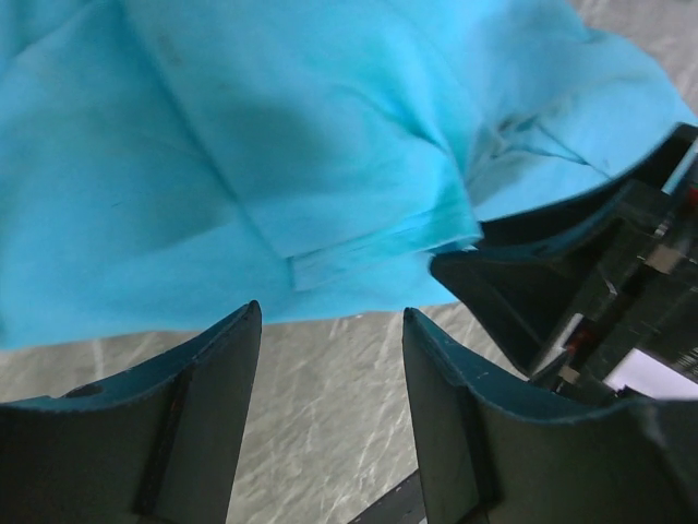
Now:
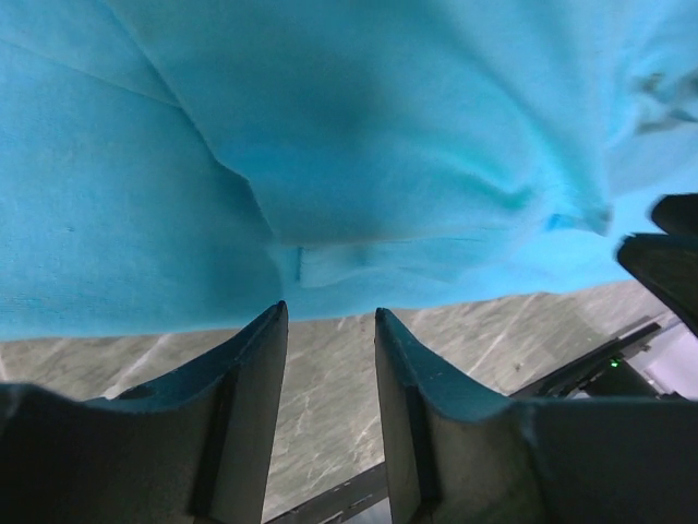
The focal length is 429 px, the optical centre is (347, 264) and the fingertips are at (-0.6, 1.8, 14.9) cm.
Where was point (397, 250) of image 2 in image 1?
[364, 252]
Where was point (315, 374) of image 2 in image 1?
[317, 383]
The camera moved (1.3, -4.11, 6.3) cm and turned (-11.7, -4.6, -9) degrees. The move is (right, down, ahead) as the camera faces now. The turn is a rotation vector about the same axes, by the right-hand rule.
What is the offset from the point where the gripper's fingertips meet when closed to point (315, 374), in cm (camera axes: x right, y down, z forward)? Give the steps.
In image 1: (317, 383)
Lens distortion: small
Corrected for the turn = (317, 383) rotated by (11.7, 4.6, 9) degrees = (341, 289)
Shift in y = 289 - 374 = -85 px
Pixels from centre = 289 - 264 = 25 px
Depth = (focal length * move down - pixels from centre * move ahead) / shift = (429 * (-4.11) - 25 * 6.3) / (-85) = (-1763.19 - 157.5) / (-85) = -1920.69 / (-85) = 22.6 cm
Right of the camera = (x - centre x) * depth / focal length = (315 - 347) * 22.6 / 429 = -1.7 cm
Down from the camera = (y - centre y) * depth / focal length = (374 - 264) * 22.6 / 429 = 5.8 cm
Offset = (right, down, depth) - fingertips = (-1.7, 5.8, 22.6) - (-0.6, 1.8, 14.9) = (-1.1, 4.0, 7.7) cm
Would closing now pinch that exact spot? no
